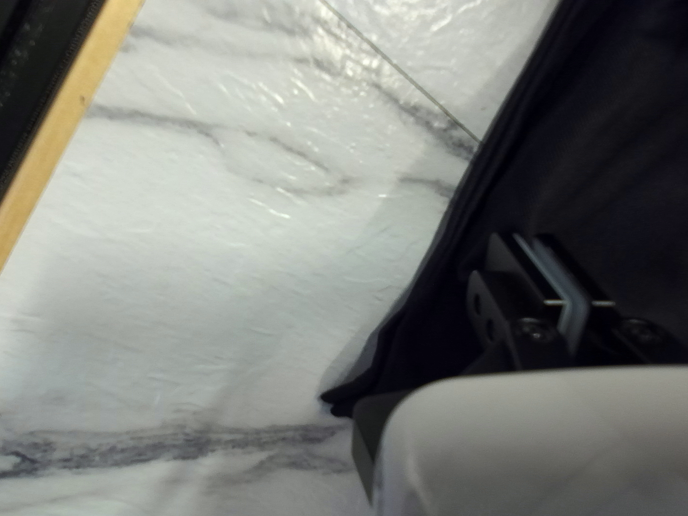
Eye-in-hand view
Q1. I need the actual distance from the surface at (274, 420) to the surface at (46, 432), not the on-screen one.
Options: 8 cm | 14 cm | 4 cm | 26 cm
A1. 8 cm

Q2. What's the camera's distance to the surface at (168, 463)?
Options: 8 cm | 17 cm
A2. 17 cm

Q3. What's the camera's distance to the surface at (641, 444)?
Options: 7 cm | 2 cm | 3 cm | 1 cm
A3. 7 cm

